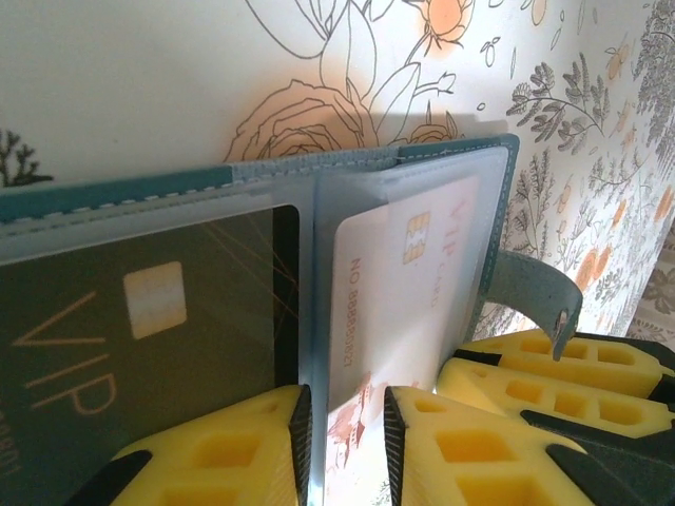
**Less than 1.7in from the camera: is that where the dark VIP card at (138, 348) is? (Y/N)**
N

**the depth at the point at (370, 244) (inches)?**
3.1in

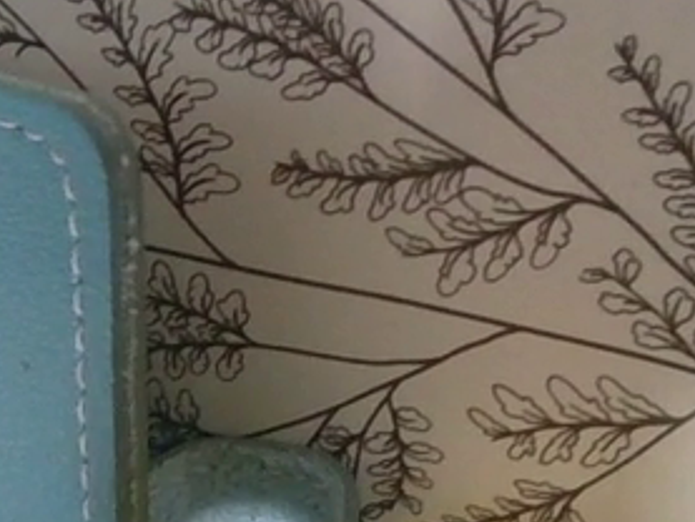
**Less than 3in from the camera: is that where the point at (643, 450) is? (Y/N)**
N

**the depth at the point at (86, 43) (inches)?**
3.4in

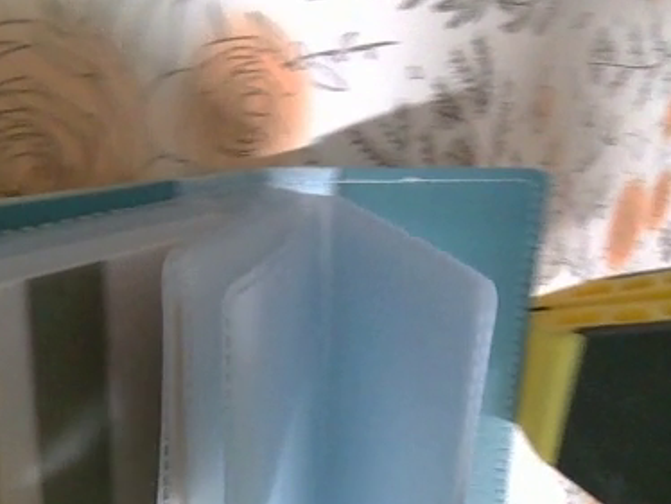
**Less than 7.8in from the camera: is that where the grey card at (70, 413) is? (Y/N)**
Y

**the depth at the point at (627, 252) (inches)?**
12.2in

